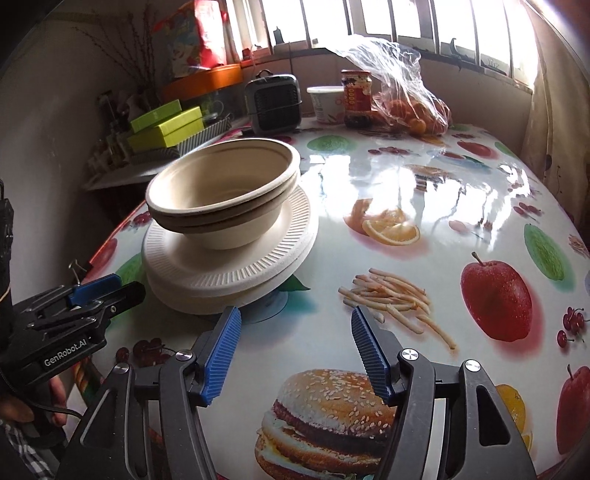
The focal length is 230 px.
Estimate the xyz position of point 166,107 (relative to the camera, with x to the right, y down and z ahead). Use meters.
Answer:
(-0.342, -0.383, 0.446)

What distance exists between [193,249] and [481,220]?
300mm

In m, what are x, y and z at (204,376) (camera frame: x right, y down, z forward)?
(-0.032, 0.045, 0.068)

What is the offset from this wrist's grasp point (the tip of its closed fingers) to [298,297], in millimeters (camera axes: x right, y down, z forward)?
(2, -3, 33)

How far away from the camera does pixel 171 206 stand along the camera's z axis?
173 millimetres

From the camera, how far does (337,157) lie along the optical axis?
31.9 centimetres

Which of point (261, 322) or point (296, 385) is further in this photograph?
point (261, 322)

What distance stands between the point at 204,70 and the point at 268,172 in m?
0.627

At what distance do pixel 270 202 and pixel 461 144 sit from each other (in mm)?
467

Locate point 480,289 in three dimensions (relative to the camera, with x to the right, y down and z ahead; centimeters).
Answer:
(14.9, 3.1, 13.5)

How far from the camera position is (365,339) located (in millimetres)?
92

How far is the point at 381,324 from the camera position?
0.136 m

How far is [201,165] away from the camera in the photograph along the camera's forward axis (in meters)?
0.205

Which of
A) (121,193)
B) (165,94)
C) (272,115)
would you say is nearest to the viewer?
(272,115)

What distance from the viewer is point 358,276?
167 millimetres

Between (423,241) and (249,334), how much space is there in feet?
0.538

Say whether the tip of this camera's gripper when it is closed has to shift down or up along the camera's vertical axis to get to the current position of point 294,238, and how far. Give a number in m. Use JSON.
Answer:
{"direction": "up", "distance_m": 0.046}

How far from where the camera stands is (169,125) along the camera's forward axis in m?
0.462

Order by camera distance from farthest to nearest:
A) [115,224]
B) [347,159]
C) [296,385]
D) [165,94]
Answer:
[115,224] → [165,94] → [347,159] → [296,385]

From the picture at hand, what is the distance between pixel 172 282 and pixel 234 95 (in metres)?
0.778

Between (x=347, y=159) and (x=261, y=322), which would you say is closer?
(x=261, y=322)

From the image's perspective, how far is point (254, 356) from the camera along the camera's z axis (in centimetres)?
13.4

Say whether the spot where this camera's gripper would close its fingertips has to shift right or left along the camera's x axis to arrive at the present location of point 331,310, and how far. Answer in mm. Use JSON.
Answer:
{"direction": "right", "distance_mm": 24}

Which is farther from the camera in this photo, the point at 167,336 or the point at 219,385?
the point at 167,336

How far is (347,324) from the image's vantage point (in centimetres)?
14.1

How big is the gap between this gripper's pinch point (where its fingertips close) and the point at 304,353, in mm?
28

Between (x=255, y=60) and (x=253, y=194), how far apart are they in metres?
0.804
